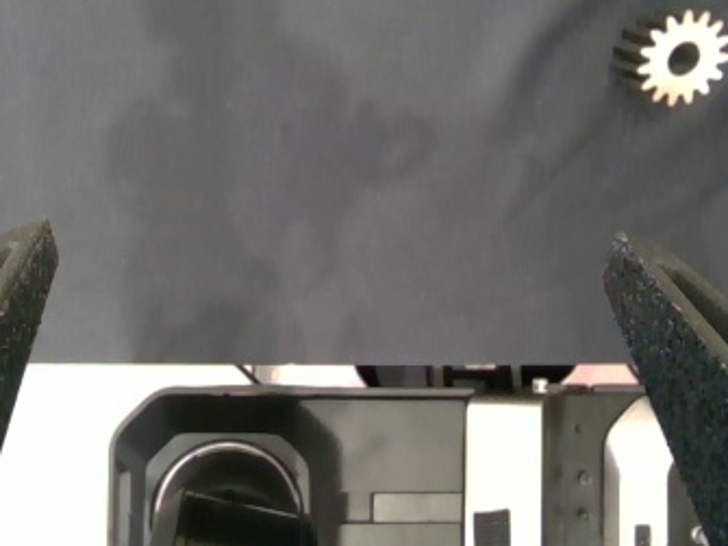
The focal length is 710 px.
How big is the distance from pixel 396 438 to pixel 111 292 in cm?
20.9

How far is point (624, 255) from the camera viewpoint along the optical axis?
0.405 feet

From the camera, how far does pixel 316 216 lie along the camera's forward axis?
0.37 m

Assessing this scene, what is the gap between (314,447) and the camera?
17.94 inches

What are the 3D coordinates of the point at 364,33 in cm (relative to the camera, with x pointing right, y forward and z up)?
(-0.1, 33.4, 11.2)

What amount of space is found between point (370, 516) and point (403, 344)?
0.468 ft

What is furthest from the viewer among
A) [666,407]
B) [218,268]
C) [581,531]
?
[581,531]

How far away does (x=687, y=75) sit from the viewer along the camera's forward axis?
34.5cm

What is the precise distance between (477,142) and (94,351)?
0.23m

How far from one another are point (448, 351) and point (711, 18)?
0.21m

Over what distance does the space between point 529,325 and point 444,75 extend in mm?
151

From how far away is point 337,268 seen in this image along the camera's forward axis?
38.0 cm

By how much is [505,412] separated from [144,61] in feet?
1.03

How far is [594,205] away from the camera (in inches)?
15.33

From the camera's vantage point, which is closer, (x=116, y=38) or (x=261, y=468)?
(x=116, y=38)

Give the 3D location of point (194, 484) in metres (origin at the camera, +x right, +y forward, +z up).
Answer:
(-0.103, 0.416, -0.127)

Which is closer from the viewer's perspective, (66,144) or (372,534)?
(66,144)

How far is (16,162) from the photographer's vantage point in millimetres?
326

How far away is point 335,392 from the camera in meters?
0.46

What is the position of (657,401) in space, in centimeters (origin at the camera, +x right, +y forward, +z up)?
(4.4, 11.4, -2.0)

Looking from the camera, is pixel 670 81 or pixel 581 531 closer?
pixel 670 81

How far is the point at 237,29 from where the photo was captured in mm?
322

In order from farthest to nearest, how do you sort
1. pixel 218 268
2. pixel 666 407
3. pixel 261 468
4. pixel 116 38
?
pixel 261 468 → pixel 218 268 → pixel 116 38 → pixel 666 407
